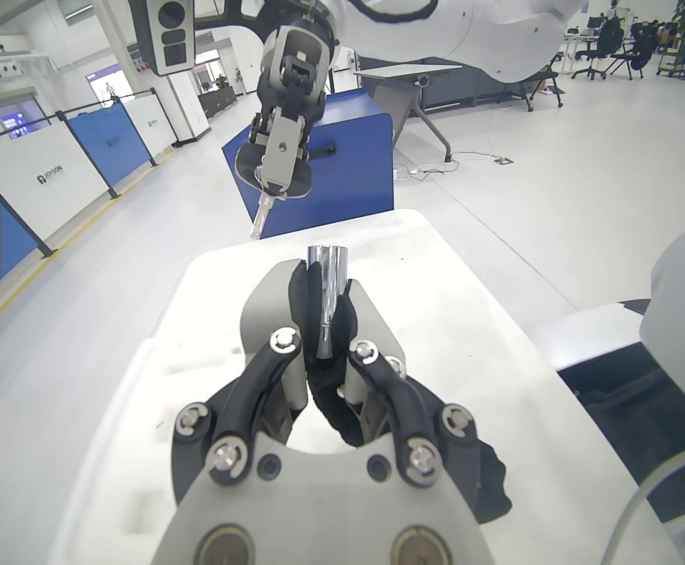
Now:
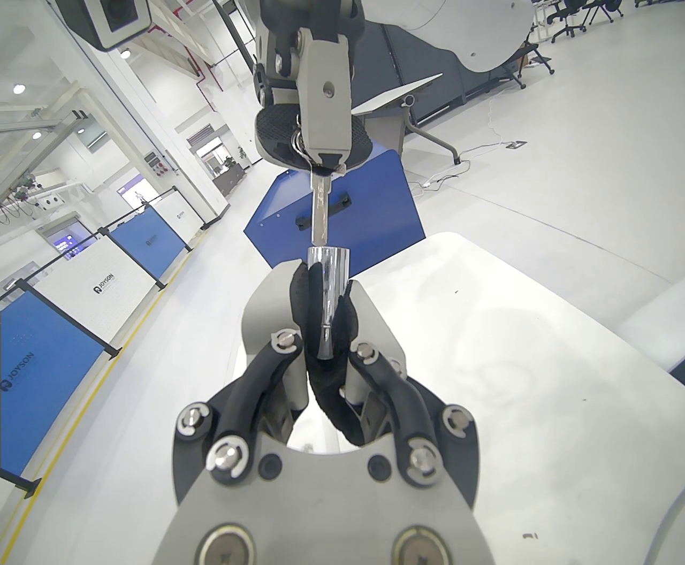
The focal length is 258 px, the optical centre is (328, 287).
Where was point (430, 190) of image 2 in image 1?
[415, 178]
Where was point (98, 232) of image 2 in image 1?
[55, 115]
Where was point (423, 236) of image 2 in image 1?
[391, 208]
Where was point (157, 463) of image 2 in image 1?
[77, 369]
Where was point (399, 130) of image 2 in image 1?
[405, 108]
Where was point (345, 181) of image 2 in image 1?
[334, 130]
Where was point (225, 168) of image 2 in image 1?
[215, 86]
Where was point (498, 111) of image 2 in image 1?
[500, 124]
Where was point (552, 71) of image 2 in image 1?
[560, 105]
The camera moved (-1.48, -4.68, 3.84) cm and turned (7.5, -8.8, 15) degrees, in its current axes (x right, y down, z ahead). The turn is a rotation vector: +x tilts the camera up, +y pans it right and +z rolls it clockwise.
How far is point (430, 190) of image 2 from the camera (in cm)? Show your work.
Match in image 1: (415, 178)
Lens distortion: small
With the camera's turn undone = (415, 178) rotated by (-7.5, 8.8, -15) degrees = (428, 187)
Shift in y = 187 - 190 = -3 px, too small to triangulate
Depth ≈ 224.9 cm
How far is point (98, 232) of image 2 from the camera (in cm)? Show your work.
Match in image 1: (55, 115)
Lens distortion: too large to triangulate
Depth ≈ 354.5 cm
